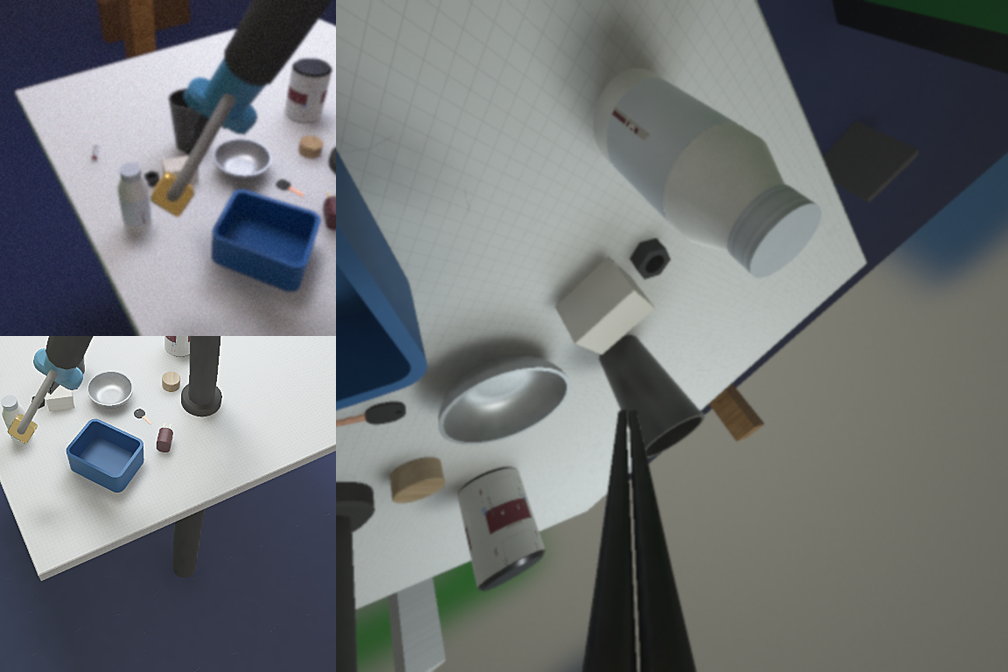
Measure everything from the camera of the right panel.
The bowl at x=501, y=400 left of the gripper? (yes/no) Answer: Yes
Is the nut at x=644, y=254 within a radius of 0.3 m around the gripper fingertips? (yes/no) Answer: Yes
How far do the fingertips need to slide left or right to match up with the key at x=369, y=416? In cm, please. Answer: 17.9 cm left
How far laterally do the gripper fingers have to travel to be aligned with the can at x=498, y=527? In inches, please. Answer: 5.7 in left
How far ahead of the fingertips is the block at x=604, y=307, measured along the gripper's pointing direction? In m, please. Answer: 0.108 m
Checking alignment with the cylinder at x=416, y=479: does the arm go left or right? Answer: Left
